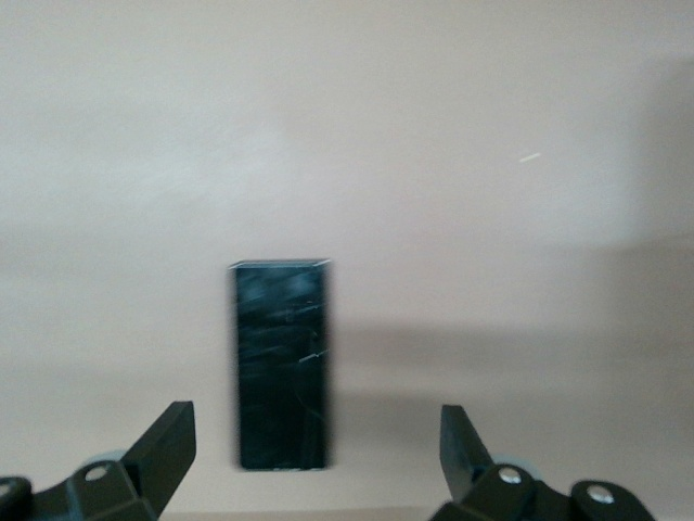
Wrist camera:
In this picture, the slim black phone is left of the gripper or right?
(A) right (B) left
B
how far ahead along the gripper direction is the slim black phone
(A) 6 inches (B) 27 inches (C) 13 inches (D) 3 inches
A
